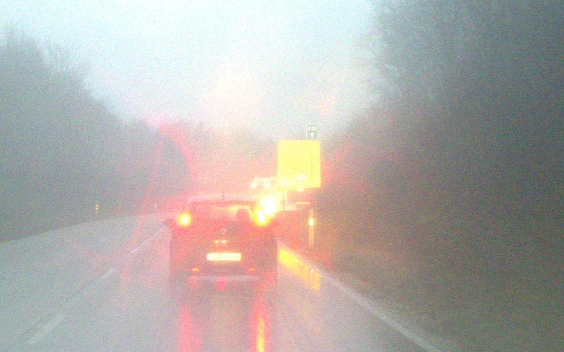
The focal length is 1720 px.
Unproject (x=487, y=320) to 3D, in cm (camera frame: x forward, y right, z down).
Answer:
(1903, 226, 159)

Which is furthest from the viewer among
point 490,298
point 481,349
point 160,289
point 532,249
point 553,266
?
point 532,249

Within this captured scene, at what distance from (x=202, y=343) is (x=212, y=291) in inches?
30.2

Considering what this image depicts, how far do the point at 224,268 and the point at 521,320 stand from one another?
6897 millimetres

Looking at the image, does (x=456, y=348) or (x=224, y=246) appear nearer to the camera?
(x=456, y=348)

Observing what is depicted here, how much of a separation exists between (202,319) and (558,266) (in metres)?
11.3

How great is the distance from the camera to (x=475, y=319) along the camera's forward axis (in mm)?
18946

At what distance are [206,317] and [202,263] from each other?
2.60ft

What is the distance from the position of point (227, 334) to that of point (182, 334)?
2.19 feet

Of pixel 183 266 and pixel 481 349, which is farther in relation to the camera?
pixel 183 266

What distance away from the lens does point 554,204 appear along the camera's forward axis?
38663 millimetres

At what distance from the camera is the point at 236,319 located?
25.2 meters

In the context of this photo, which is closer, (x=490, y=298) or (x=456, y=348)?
(x=456, y=348)

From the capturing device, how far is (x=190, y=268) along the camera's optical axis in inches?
993

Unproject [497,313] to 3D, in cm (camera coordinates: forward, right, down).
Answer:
(1917, 240, 152)

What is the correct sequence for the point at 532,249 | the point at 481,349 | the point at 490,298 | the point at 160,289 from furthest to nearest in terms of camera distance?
the point at 532,249, the point at 160,289, the point at 490,298, the point at 481,349

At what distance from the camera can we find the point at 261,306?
83.0ft

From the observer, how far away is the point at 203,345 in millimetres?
25160

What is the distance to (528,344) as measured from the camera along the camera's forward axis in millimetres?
16654

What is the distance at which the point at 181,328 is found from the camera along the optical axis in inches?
990

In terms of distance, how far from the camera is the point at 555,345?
623 inches

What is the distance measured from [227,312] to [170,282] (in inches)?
37.3

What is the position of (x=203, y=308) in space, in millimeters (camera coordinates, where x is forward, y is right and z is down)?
(25137, -1157, 1935)
